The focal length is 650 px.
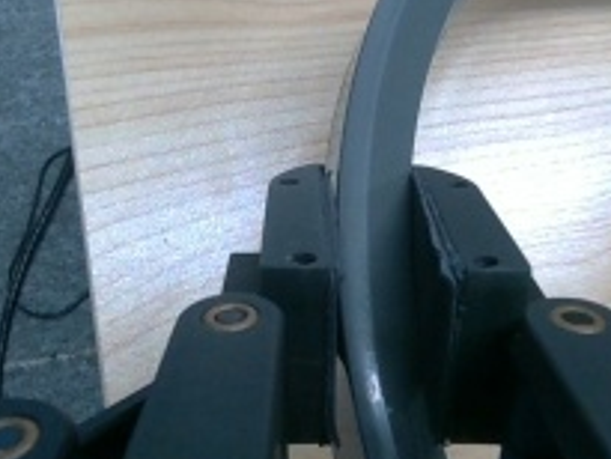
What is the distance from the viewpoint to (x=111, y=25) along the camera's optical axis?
16.6cm

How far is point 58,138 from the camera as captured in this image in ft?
2.617

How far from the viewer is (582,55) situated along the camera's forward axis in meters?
0.189

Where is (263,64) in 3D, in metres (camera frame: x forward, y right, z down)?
(0.170, -0.011, -0.043)

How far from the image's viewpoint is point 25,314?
2.425 feet

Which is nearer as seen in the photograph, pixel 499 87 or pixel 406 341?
pixel 406 341

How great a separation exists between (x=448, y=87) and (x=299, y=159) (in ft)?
0.157

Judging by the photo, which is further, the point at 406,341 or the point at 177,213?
the point at 177,213

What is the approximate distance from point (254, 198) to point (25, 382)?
659 millimetres

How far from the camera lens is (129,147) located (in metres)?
0.158

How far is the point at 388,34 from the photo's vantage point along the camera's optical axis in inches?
4.19

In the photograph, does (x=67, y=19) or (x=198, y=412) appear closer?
(x=198, y=412)

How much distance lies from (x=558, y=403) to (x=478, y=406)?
1.9 centimetres

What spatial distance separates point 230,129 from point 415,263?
0.082 metres

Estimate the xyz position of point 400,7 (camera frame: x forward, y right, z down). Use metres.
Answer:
(0.108, 0.016, -0.037)

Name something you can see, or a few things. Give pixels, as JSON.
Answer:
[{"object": "ring", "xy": [400, 138]}]

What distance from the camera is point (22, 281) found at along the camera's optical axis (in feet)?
2.454

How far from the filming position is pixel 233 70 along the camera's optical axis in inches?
6.63
